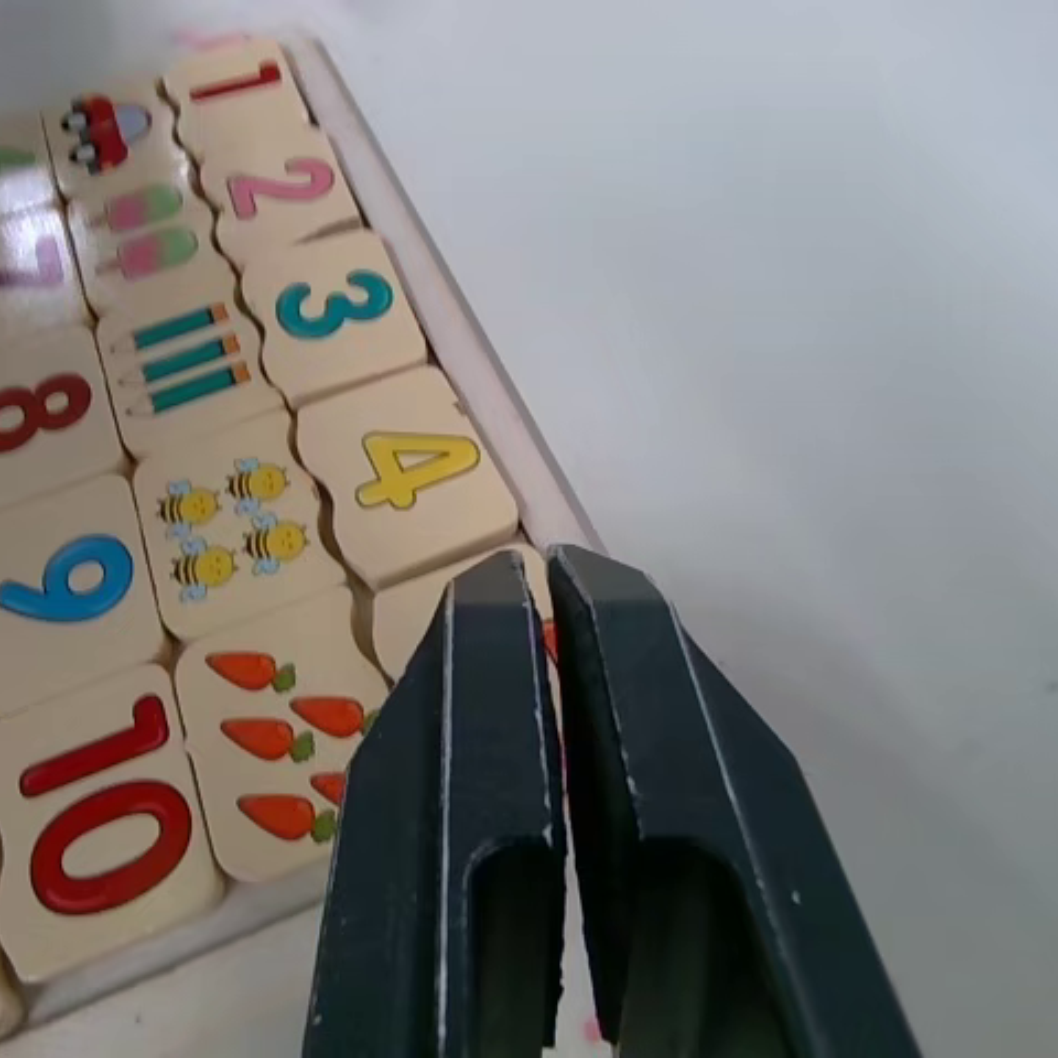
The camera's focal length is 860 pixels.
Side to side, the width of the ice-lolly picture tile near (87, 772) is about 0.026 m.
